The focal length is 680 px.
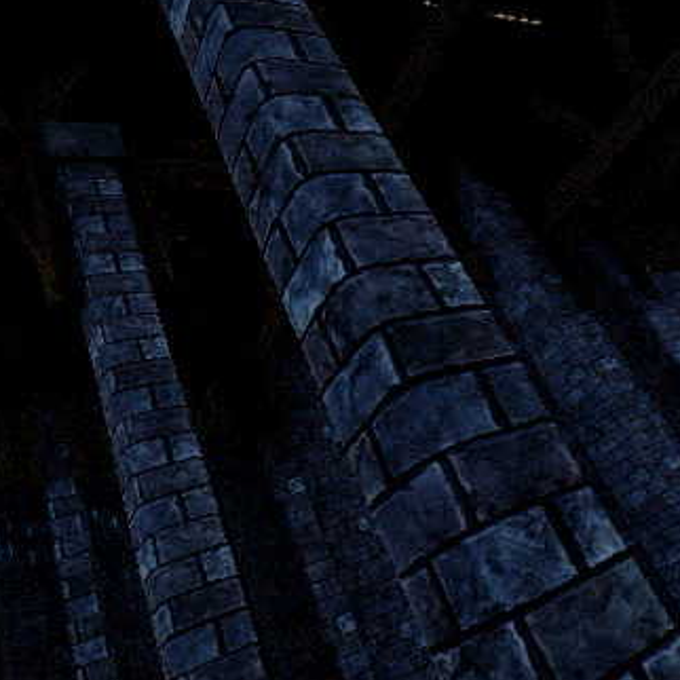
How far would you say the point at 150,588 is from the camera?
4528mm

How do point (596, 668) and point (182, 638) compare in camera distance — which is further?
point (182, 638)

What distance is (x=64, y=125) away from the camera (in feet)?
19.3

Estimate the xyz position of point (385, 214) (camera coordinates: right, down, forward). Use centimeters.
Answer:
(16, -44, 226)

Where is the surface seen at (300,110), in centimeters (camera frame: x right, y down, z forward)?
(-14, -85, 240)

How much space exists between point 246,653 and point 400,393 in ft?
9.94

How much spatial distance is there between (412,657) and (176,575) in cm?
637

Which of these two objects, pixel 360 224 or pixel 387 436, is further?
pixel 360 224

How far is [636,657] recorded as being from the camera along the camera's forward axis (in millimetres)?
1719

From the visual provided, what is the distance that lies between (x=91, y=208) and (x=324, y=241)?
407cm

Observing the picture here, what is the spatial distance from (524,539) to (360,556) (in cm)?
882

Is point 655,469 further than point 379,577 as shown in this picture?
No

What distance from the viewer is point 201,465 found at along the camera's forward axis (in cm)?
487

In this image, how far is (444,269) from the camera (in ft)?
7.30

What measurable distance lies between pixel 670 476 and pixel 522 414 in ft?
25.8

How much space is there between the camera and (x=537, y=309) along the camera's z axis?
32.4ft

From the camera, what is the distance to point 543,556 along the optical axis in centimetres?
178

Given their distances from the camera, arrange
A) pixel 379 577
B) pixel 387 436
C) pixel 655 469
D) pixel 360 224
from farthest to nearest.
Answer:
pixel 379 577, pixel 655 469, pixel 360 224, pixel 387 436

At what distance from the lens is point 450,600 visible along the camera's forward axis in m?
1.87

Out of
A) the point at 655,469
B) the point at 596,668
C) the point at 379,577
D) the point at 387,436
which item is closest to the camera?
the point at 596,668

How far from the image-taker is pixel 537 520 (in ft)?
6.00

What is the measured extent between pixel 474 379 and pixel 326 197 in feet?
2.51

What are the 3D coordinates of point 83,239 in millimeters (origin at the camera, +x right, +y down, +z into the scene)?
(-2062, -837, 5445)
